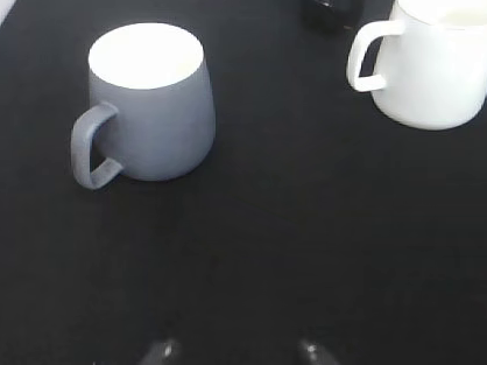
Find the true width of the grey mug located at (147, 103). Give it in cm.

8.7

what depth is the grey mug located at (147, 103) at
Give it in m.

0.369

